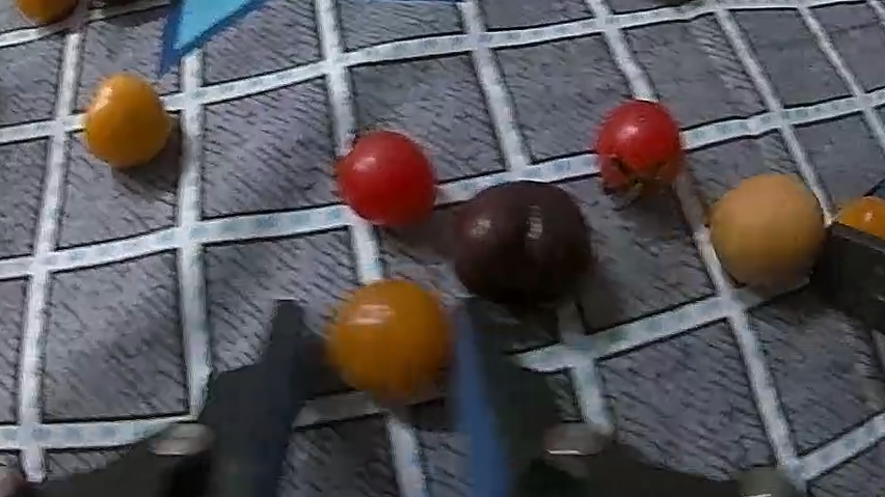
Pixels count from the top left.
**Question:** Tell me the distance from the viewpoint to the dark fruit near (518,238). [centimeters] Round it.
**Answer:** about 12 centimeters

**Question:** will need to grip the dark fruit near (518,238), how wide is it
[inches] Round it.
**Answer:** about 1 inch

